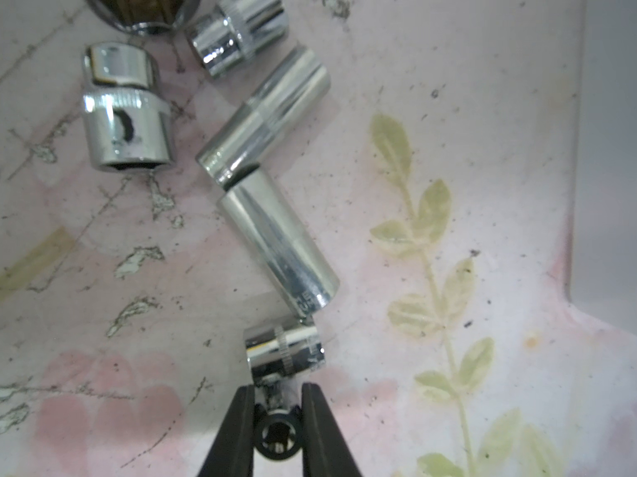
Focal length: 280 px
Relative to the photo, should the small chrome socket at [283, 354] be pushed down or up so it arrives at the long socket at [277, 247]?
up
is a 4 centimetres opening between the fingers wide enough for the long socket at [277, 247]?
yes
